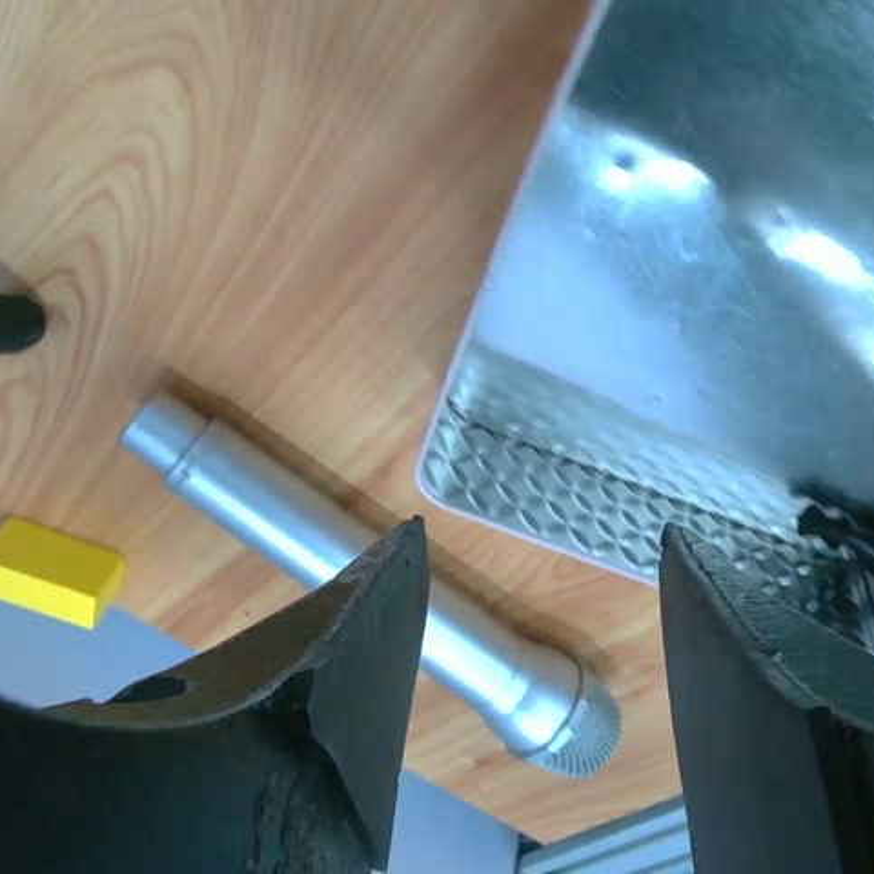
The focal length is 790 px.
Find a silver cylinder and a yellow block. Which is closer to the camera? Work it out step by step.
Silver cylinder: at (284, 514), depth ~ 28.6 cm
Yellow block: at (48, 567), depth ~ 33.0 cm
Depths: 28.6 < 33.0
Closer: silver cylinder
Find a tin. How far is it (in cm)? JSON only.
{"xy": [785, 274], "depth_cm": 23.3}
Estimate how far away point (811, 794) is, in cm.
6.5
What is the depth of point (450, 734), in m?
0.413
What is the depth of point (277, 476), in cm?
28.8
